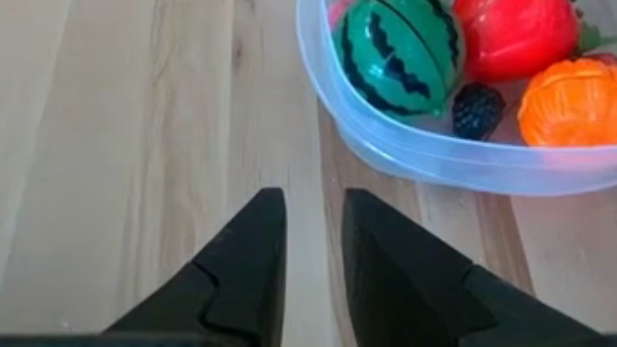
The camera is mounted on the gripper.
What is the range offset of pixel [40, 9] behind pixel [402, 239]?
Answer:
Approximately 21.9 centimetres.
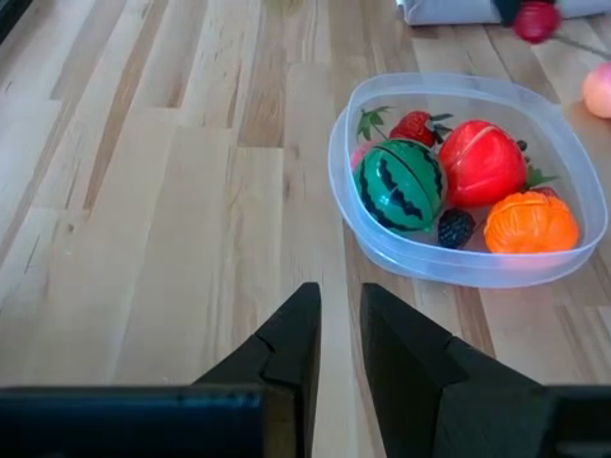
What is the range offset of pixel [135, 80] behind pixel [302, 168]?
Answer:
Approximately 5.2 centimetres.
